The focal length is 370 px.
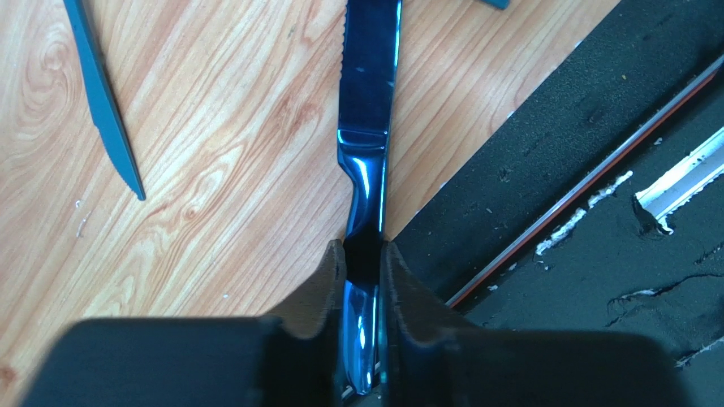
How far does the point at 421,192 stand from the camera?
13.9 centimetres

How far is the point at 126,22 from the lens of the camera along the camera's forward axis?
15.1 cm

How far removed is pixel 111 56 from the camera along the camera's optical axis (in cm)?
15.7

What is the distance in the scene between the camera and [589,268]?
0.425 feet

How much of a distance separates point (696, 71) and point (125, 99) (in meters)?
0.22

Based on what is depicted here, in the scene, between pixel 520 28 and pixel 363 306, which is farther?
pixel 363 306

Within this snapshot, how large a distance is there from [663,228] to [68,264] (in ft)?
0.88

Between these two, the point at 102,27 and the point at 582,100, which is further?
the point at 102,27

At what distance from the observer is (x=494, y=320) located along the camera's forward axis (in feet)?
0.47

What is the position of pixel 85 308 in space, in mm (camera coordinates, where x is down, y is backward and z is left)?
(55, -198, 153)

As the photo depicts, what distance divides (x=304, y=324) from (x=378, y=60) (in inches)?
3.69

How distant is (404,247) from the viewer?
0.496 feet

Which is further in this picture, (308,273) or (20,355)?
(20,355)

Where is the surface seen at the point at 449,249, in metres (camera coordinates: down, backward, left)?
(0.017, -0.149, -0.033)

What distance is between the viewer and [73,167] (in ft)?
0.58

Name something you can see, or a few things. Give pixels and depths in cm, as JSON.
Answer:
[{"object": "blue knife", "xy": [367, 102], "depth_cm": 13.0}]

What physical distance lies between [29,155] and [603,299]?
0.869 ft

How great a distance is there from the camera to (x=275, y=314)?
0.08 m
